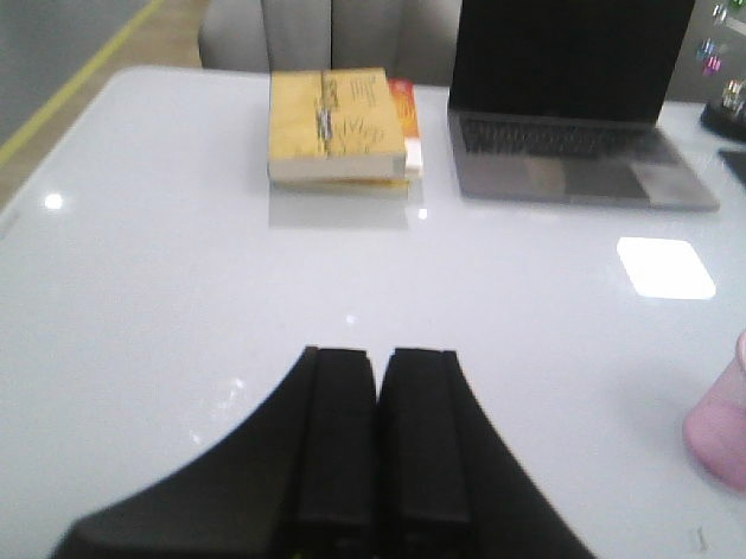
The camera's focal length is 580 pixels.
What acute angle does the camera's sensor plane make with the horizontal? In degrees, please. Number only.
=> 46
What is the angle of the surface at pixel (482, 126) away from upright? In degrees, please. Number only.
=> 88
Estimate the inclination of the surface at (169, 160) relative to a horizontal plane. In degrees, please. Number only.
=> 0
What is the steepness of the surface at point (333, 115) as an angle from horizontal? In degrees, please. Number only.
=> 3
